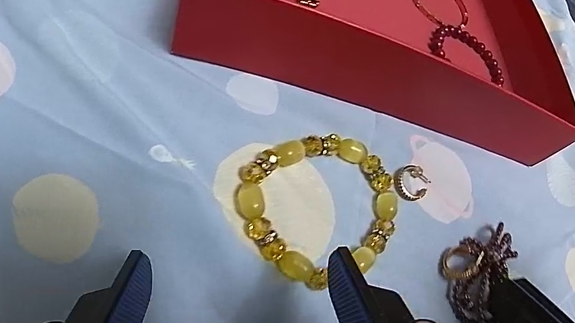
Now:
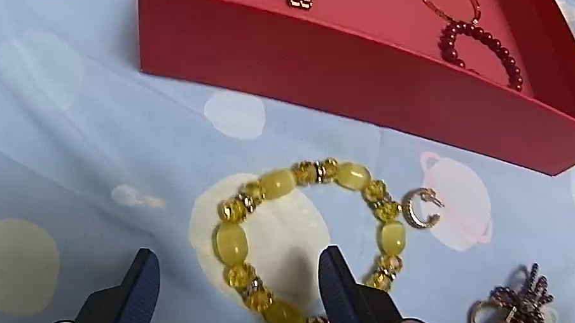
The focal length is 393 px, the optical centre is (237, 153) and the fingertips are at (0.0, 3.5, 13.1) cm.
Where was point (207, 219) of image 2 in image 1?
[230, 179]
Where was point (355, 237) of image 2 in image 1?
[354, 203]
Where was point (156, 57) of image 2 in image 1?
[187, 40]
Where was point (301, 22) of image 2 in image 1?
[316, 15]
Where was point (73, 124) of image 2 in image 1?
[113, 94]
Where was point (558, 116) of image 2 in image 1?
[534, 109]
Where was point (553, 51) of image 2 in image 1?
[534, 57]
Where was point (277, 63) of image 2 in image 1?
[292, 50]
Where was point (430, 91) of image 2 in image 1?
[421, 82]
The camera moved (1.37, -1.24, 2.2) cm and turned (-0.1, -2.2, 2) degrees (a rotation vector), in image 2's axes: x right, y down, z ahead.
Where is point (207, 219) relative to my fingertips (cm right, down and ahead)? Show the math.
Same point in image 1: (230, 179)
Lens distortion: small
Without the rotation = (230, 179) rotated by (0.1, 2.2, -2) degrees = (246, 178)
Parallax in y = 178 - 219 = -41 px
Pixels from centre = 178 - 153 = 25 px
Depth = (focal length × move down - pixels from centre × move ahead) / parallax = (393 × (-1.24) - 25 × 2.2) / (-41) = (-487.32 - 55) / (-41) = -542.32 / (-41) = 13.2 cm
Right of the camera = (x - centre x) × depth / focal length = (207 - 237) × 13.2 / 393 = -1.0 cm
Down from the camera = (y - centre y) × depth / focal length = (219 - 153) × 13.2 / 393 = 2.2 cm
Offset = (right, down, depth) - fingertips = (-1.0, 2.2, 13.2) - (0.0, 3.5, 13.1) = (-1.0, -1.3, 0.1) cm
Would closing now pinch that exact spot? maybe
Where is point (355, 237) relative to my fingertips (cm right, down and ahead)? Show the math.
Same point in image 1: (354, 203)
Lens distortion: small
Without the rotation = (354, 203) rotated by (0.1, 2.2, -2) degrees = (372, 198)
Parallax in y = 198 - 237 = -39 px
Pixels from centre = 198 - 153 = 45 px
Depth = (focal length × move down - pixels from centre × move ahead) / parallax = (393 × (-1.24) - 45 × 2.2) / (-39) = (-487.32 - 99) / (-39) = -586.32 / (-39) = 15.0 cm
Right of the camera ≈ 4.8 cm
Down from the camera ≈ 3.4 cm
Offset = (right, down, depth) - fingertips = (4.8, 3.4, 15.0) - (0.0, 3.5, 13.1) = (4.8, -0.1, 1.9) cm
Would closing now pinch that exact spot? no
